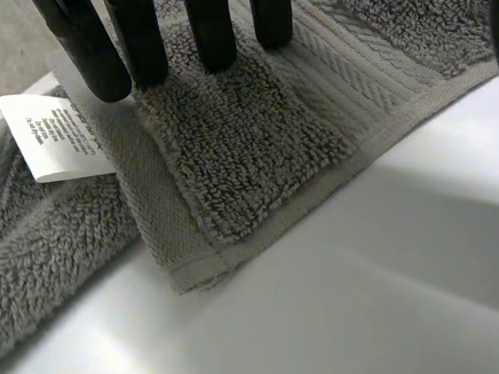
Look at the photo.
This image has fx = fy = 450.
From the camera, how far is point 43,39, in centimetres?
59 centimetres

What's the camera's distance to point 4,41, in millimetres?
561 millimetres

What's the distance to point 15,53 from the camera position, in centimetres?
57 centimetres

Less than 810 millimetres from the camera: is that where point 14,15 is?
yep

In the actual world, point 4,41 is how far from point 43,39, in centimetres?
5 centimetres

